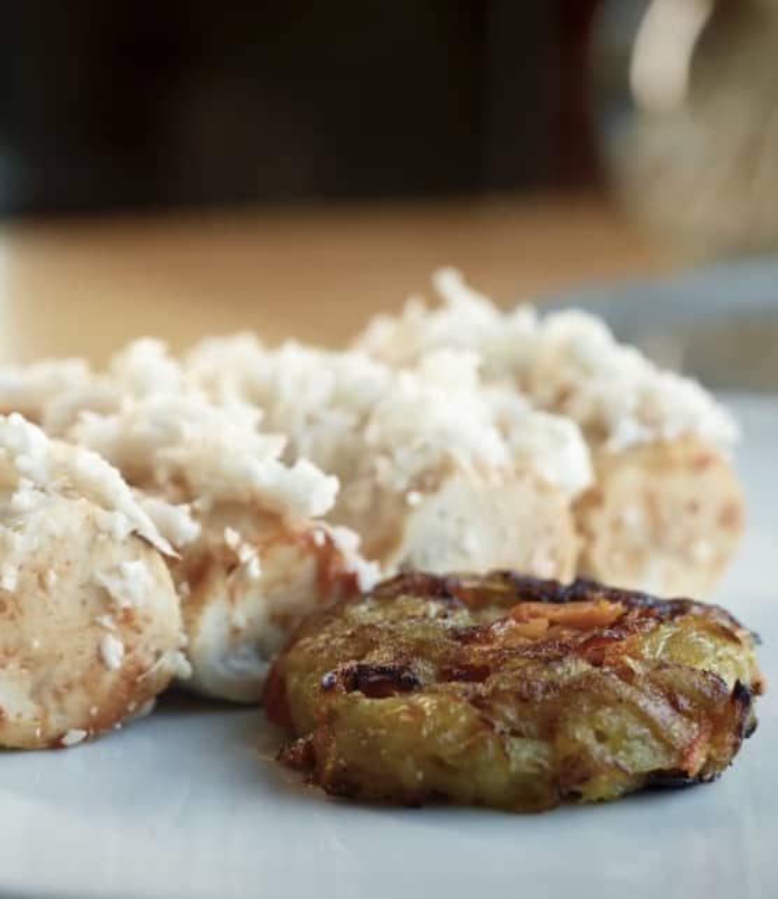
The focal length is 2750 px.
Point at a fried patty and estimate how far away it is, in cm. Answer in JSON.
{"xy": [511, 694], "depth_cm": 35.0}
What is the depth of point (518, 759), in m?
0.346
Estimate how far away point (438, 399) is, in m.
0.418
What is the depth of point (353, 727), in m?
0.350
